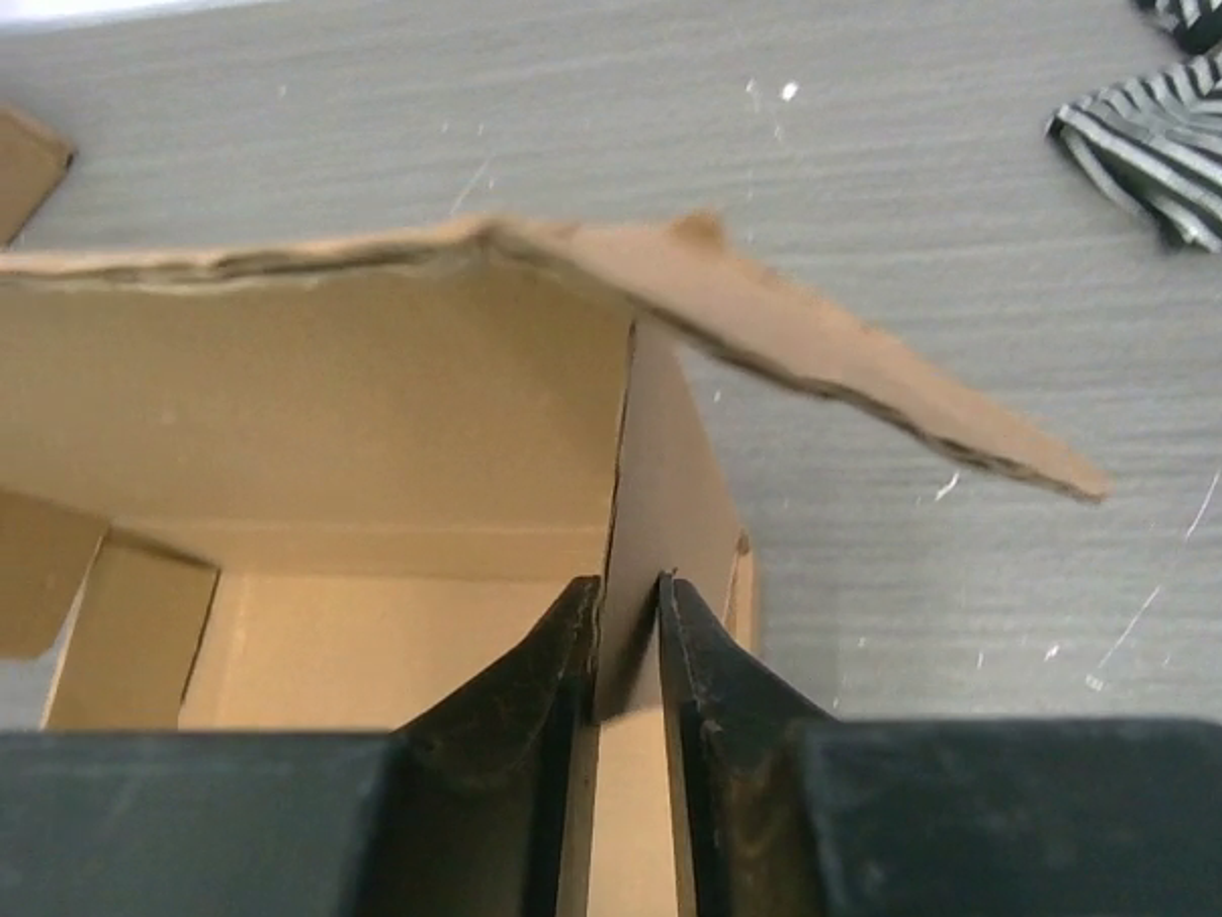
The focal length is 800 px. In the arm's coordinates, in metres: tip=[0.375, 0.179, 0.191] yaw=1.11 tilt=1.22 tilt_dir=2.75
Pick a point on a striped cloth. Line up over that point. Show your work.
Striped cloth: pixel (1188, 142)
Spot straight below the gripper: (625, 590)
Error right in the image ≈ 0.202 m
Error up in the image ≈ 0.210 m
Image right, in the arm's axes = (cos(yaw), sin(yaw)) = (cos(1.11), sin(1.11)) = (0.445, 0.896)
Image up, in the arm's axes = (-sin(yaw), cos(yaw)) = (-0.896, 0.445)
Move = error right · image right + error up · image up = 0.202 · (0.445, 0.896) + 0.210 · (-0.896, 0.445) = (-0.098, 0.274) m
Target = tip + move = (0.375, 0.179) + (-0.098, 0.274) = (0.277, 0.453) m
Distance to move = √((-0.098)² + 0.274²) = 0.291 m
Lined up before moving (within 0.02 m)? 0.291 ≥ 0.02, so no
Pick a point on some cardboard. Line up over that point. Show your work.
Cardboard: pixel (393, 450)
Spot straight below the gripper: (625, 590)
Error right in the image ≈ -0.063 m
Error up in the image ≈ 0.042 m
Image right, in the arm's axes = (cos(yaw), sin(yaw)) = (cos(1.11), sin(1.11)) = (0.445, 0.896)
Image up, in the arm's axes = (-sin(yaw), cos(yaw)) = (-0.896, 0.445)
Move = error right · image right + error up · image up = -0.063 · (0.445, 0.896) + 0.042 · (-0.896, 0.445) = (-0.066, -0.038) m
Target = tip + move = (0.375, 0.179) + (-0.066, -0.038) = (0.309, 0.141) m
Distance to move = √((-0.066)² + (-0.038)²) = 0.076 m
Lined up before moving (within 0.02 m)? 0.076 ≥ 0.02, so no
